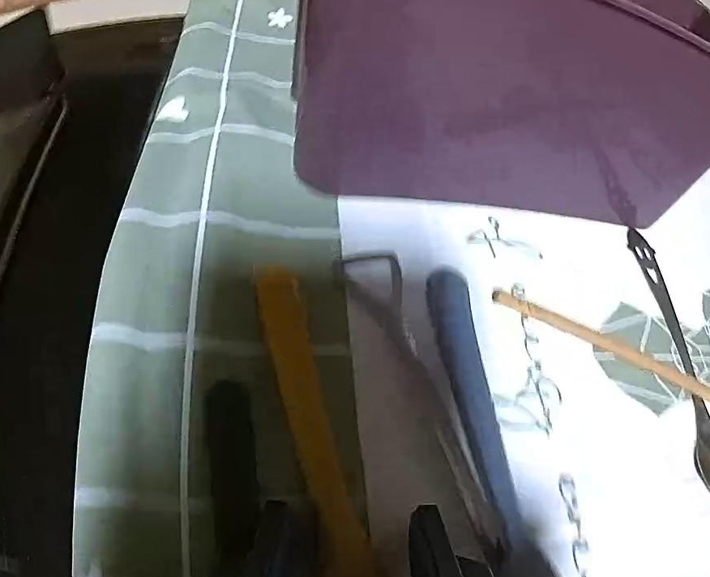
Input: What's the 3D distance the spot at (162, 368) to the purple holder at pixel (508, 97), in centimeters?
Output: 13.6 cm
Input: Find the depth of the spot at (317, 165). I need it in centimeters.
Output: 17.9 cm
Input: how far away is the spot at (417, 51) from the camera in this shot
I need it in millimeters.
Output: 135 mm
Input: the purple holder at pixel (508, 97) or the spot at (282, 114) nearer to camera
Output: the purple holder at pixel (508, 97)
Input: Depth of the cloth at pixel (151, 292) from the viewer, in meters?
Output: 0.145 m
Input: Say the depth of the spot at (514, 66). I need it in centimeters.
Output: 14.0 cm
